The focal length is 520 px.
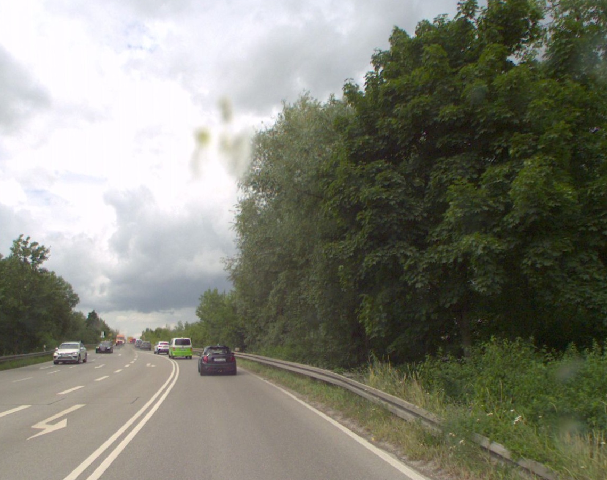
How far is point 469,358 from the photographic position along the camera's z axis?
12811 mm

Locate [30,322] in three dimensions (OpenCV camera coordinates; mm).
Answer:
(-25046, 7079, 43290)

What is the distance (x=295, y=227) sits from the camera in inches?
860

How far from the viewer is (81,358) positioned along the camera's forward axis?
36.8 m

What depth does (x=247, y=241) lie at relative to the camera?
91.6 feet

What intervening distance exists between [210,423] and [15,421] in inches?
163

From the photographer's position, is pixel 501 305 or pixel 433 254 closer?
pixel 433 254

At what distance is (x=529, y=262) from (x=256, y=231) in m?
13.8

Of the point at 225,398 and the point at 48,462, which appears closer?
the point at 48,462

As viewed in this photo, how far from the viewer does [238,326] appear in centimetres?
4945

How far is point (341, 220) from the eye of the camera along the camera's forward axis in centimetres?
1547

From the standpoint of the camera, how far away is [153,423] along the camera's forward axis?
9142mm

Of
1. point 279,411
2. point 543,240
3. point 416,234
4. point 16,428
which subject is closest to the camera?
point 16,428

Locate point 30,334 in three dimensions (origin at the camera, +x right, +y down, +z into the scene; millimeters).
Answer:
(-25932, 8467, 44757)

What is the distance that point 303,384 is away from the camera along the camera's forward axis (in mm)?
16236

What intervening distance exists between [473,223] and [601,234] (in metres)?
2.75

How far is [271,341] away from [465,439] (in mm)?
33247

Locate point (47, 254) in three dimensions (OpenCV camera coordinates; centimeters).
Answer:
(-2433, 109, 4617)

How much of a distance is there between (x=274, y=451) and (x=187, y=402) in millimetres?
6628

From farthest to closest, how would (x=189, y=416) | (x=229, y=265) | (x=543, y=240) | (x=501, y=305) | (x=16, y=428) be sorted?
(x=229, y=265) → (x=501, y=305) → (x=543, y=240) → (x=189, y=416) → (x=16, y=428)

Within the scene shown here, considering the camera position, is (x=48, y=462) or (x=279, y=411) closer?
(x=48, y=462)

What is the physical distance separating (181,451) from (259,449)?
1.11 m

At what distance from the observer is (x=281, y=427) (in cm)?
883
